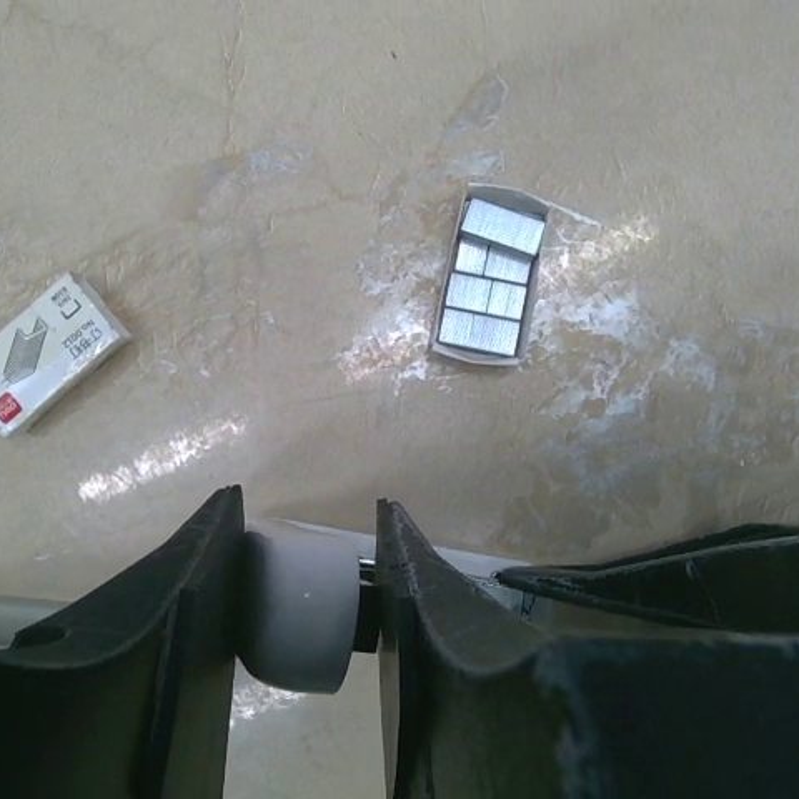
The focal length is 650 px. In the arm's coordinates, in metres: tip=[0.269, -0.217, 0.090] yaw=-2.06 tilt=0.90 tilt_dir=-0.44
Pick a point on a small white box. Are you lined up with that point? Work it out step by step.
Small white box: pixel (67, 332)
Going straight down, the gripper lands at: (314, 511)
Error right in the picture ≈ -0.091 m
Error up in the picture ≈ 0.052 m
Picture right, in the arm's axes = (cos(yaw), sin(yaw)) = (cos(-2.06), sin(-2.06)) = (-0.470, -0.883)
Picture up, in the arm's axes = (-sin(yaw), cos(yaw)) = (0.883, -0.470)
Move = error right · picture right + error up · picture up = -0.091 · (-0.470, -0.883) + 0.052 · (0.883, -0.470) = (0.089, 0.056) m
Target = tip + move = (0.269, -0.217) + (0.089, 0.056) = (0.358, -0.161) m
Distance to move = √(0.089² + 0.056²) = 0.105 m
Lined up (within 0.02 m)? 0.105 ≥ 0.02, so no
